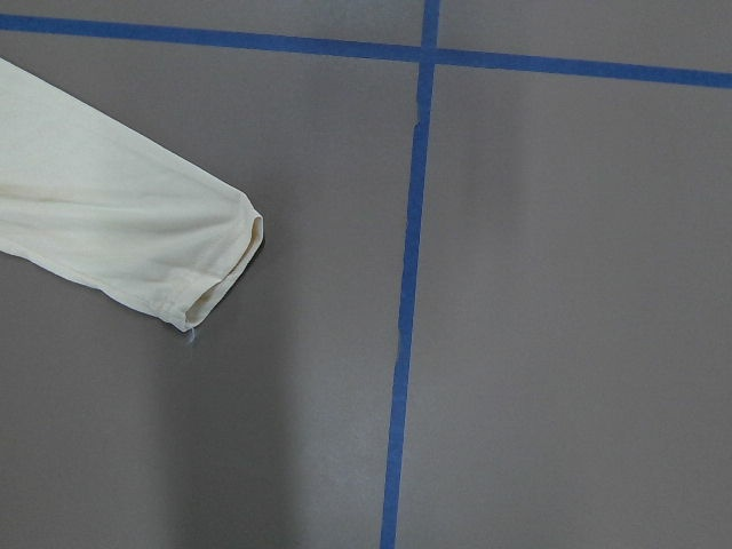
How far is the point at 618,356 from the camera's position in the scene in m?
0.357

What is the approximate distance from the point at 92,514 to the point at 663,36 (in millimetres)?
497

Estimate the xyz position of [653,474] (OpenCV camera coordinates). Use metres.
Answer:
(0.196, 0.138, 0.361)

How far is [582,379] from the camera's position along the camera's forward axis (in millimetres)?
357

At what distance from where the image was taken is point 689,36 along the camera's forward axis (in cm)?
34.7

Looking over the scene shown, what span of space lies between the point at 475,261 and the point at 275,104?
6.58 inches

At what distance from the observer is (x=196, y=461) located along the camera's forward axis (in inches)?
13.99

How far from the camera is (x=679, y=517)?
363 mm

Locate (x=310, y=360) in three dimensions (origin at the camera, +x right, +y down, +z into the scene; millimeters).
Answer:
(-38, 59, 353)

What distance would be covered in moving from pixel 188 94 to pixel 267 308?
0.488 ft

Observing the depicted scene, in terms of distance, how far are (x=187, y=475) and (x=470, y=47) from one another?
0.340 meters

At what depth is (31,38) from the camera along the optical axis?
1.117 ft

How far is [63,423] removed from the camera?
0.352 meters

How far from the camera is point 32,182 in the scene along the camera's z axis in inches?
13.46

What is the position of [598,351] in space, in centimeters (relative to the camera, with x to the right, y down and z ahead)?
(15.6, 5.3, 35.6)

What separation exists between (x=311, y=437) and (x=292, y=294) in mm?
97

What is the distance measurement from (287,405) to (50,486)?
0.553ft

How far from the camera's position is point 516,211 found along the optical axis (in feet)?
1.152
